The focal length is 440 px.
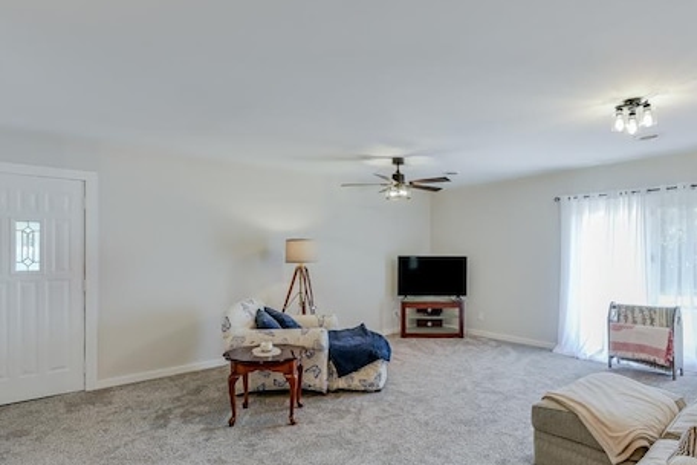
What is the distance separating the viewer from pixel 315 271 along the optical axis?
243 inches

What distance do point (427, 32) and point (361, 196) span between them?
439 cm

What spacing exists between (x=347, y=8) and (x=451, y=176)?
424 centimetres

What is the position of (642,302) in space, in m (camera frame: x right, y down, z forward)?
(3.42, 0.80, 4.73)

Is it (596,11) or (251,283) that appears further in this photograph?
(251,283)

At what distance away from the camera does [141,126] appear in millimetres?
4122

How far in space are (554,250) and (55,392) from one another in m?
5.76

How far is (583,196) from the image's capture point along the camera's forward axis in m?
5.36

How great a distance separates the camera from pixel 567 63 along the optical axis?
2.54 meters

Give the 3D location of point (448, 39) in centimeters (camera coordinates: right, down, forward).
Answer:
(54, -101, 235)

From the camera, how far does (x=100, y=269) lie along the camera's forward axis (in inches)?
184

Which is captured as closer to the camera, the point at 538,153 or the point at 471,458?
the point at 471,458

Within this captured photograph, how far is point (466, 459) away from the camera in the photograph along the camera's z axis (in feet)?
8.82

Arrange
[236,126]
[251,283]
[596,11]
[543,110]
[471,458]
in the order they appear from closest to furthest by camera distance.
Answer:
1. [596,11]
2. [471,458]
3. [543,110]
4. [236,126]
5. [251,283]

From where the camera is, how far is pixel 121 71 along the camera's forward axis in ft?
9.70

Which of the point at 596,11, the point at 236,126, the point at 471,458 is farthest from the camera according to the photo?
the point at 236,126

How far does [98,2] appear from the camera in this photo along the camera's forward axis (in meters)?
2.20

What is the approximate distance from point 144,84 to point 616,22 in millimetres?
2824

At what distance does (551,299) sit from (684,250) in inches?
68.2

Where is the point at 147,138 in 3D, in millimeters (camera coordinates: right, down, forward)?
(-1847, -863, 4520)

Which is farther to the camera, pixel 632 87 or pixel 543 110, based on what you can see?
pixel 543 110

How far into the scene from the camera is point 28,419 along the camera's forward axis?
149 inches

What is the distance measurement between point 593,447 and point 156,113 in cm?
382
